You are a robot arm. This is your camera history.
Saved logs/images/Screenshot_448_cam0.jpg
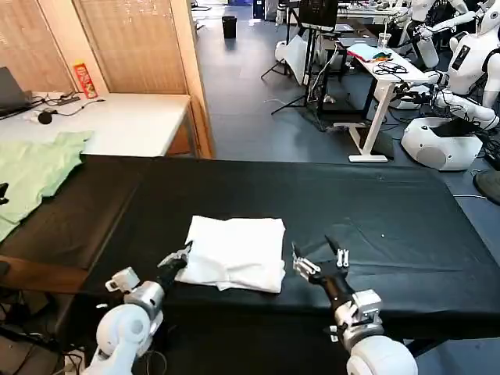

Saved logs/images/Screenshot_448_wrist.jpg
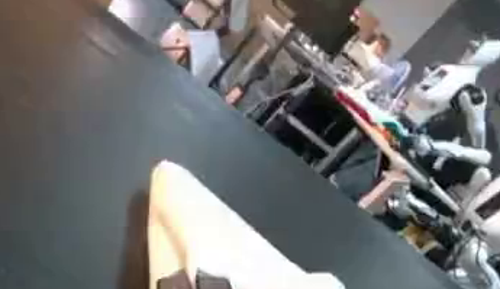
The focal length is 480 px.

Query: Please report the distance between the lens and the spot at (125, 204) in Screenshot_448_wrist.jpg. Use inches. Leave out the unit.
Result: 10.5
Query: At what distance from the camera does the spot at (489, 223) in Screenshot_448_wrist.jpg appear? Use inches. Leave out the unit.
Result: 88.6
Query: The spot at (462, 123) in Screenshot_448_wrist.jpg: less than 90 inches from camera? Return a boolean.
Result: False
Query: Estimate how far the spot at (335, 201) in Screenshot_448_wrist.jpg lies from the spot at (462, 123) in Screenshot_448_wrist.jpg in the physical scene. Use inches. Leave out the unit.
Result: 113.9
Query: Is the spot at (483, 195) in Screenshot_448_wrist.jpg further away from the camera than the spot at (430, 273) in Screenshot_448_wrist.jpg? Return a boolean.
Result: True
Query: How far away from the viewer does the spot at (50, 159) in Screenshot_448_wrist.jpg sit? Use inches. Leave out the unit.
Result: 9.7
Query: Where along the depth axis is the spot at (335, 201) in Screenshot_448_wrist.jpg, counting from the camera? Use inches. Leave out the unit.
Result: 24.9
